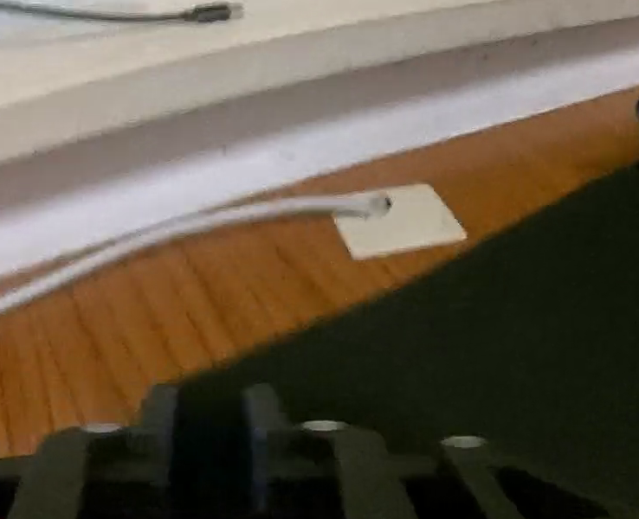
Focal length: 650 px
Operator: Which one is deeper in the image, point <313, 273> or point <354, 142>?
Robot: point <354, 142>
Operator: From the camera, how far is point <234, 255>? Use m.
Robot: 0.325
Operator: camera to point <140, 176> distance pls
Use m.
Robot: 0.325
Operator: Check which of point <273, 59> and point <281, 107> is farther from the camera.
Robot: point <281, 107>
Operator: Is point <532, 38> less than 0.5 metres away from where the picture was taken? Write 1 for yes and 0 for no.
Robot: 1
